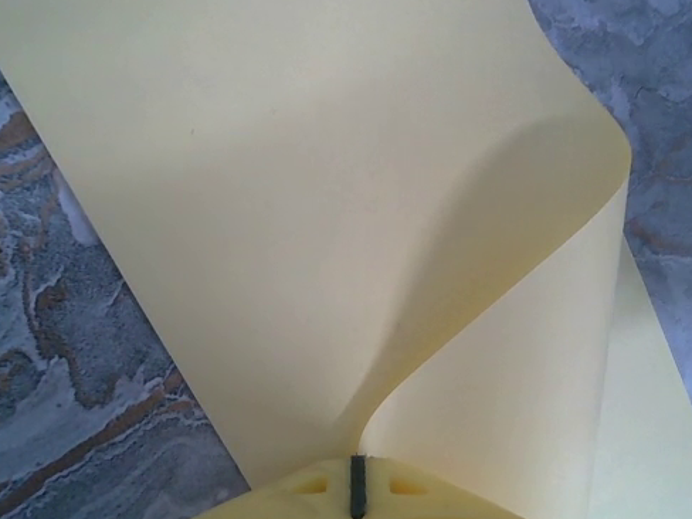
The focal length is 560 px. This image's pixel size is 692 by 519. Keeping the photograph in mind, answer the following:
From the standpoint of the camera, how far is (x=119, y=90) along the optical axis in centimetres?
8.3

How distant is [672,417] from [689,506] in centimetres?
2.3

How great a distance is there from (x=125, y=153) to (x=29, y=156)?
13 mm

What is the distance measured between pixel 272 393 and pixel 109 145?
1.80 inches

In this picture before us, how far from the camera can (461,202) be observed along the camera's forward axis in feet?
0.350

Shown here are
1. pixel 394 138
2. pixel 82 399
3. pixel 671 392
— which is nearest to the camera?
pixel 82 399

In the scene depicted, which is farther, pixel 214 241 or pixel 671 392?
pixel 671 392

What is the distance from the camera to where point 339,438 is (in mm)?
95

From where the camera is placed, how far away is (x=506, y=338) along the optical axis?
109 mm

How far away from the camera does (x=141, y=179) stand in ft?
0.275

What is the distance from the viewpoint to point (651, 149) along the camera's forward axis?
128mm

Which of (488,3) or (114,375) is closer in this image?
(114,375)

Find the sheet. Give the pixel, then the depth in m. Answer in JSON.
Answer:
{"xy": [314, 183], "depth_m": 0.095}

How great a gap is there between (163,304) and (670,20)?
13.1 cm

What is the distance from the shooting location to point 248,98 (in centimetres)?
9.1

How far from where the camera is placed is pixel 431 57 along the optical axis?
0.106 m

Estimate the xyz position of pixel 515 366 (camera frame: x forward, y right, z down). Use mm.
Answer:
(109, 34, 21)

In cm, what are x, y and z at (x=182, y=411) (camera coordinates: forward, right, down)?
(8.5, -2.5, 2.3)
